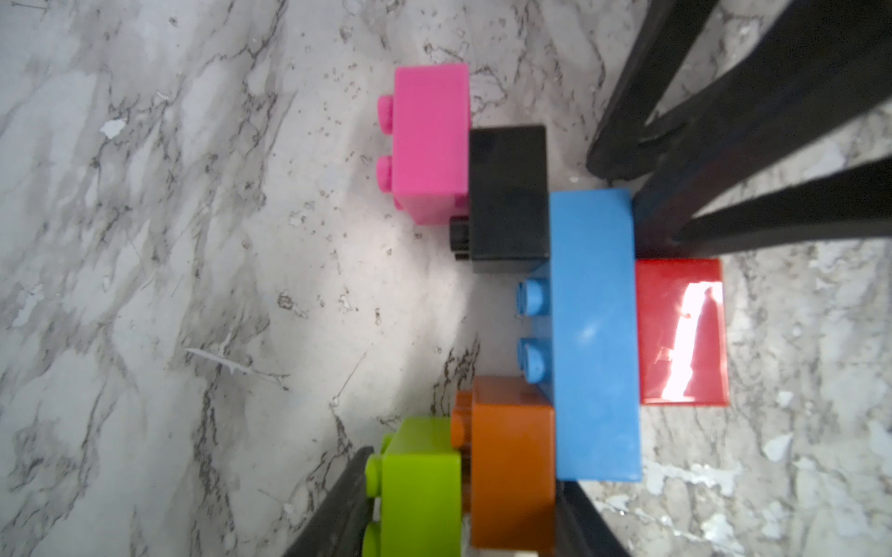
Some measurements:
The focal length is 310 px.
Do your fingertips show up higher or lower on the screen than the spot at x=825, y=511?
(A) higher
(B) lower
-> A
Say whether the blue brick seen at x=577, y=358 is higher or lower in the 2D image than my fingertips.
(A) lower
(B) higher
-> B
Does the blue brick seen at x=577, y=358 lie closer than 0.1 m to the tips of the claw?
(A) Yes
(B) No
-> A
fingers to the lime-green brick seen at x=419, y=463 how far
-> 2.4 cm
